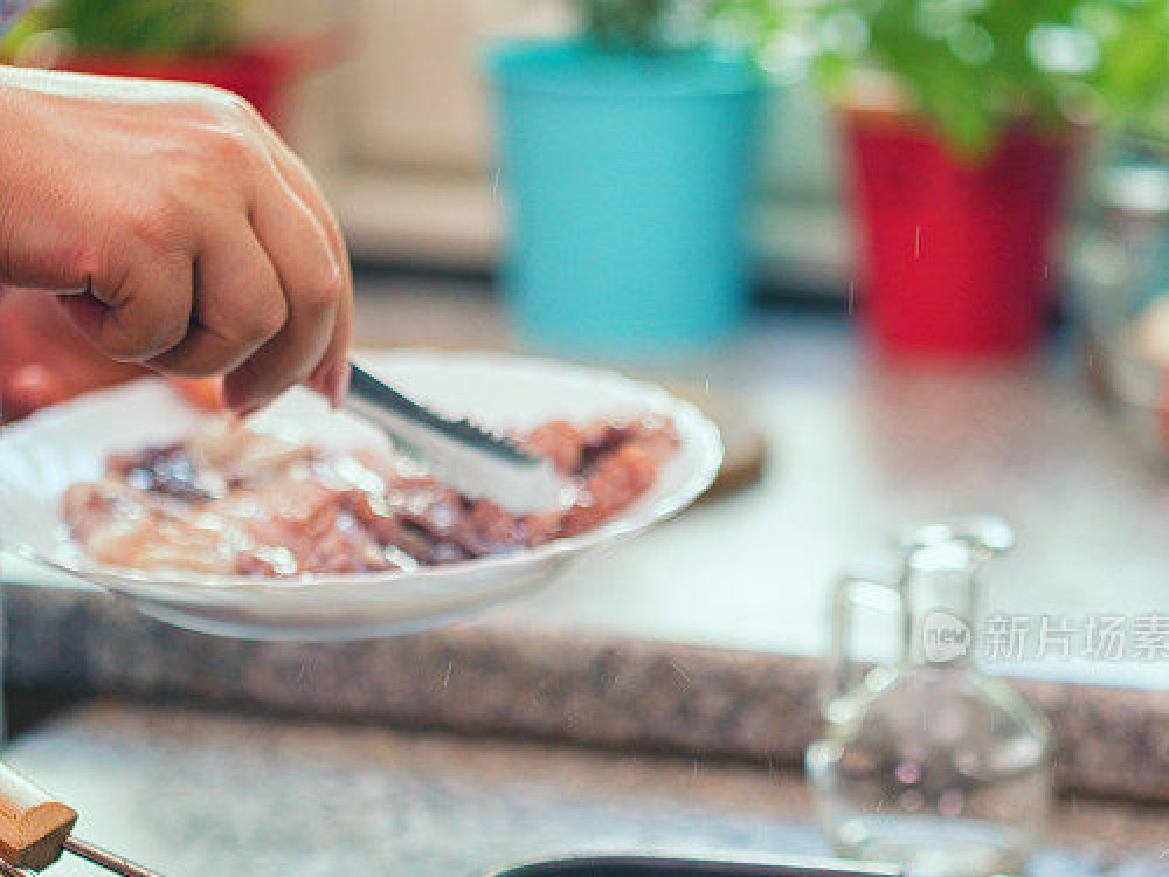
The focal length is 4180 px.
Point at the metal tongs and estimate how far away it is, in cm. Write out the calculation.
Pixel: (461, 450)
Edge pixels: (349, 389), (566, 508)
Span in pixels = √((566 − 349)² + (508 − 389)²) = 247 px
Real span ≈ 8.1 cm
Distance from the camera = focal length × real span / span in pixels = 4180 × 8.1 / 247 = 137.1 cm
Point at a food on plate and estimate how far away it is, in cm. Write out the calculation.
Pixel: (340, 501)
Edge pixels: (64, 520), (658, 473)
Span in pixels = √((658 − 64)² + (520 − 473)²) = 596 px
Real span ≈ 20.1 cm
Distance from the camera = focal length × real span / span in pixels = 4180 × 20.1 / 596 = 141.0 cm
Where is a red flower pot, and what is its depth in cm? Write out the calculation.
Pixel: (955, 237)
Edge pixels: (924, 125), (980, 358)
Span in pixels = √((980 − 924)² + (358 − 125)²) = 240 px
Real span ≈ 11.7 cm
Distance from the camera = focal length × real span / span in pixels = 4180 × 11.7 / 240 = 203.8 cm
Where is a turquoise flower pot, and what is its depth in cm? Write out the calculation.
Pixel: (625, 197)
Edge pixels: (611, 52), (644, 361)
Span in pixels = √((644 − 611)² + (361 − 52)²) = 311 px
Real span ≈ 15.1 cm
Distance from the camera = focal length × real span / span in pixels = 4180 × 15.1 / 311 = 203.0 cm
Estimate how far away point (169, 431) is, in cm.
151.2
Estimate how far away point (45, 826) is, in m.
1.190
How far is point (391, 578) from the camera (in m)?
1.322
